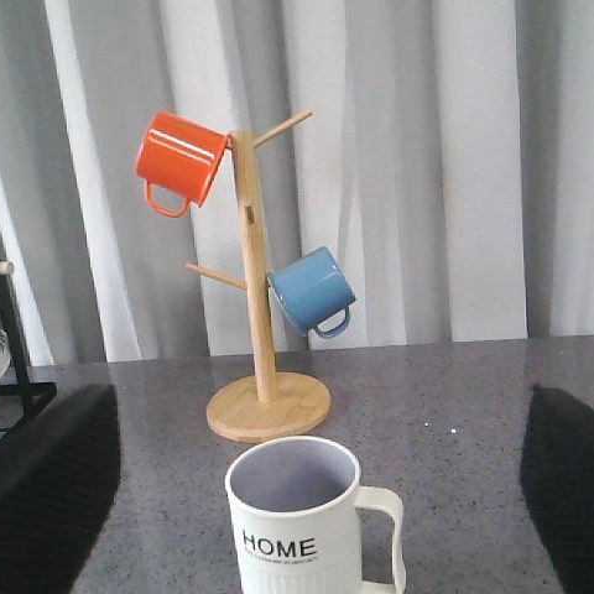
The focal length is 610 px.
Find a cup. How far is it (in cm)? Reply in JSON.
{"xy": [296, 494], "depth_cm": 42.6}
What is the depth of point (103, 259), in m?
0.778
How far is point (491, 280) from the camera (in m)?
0.762
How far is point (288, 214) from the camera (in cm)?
77.9
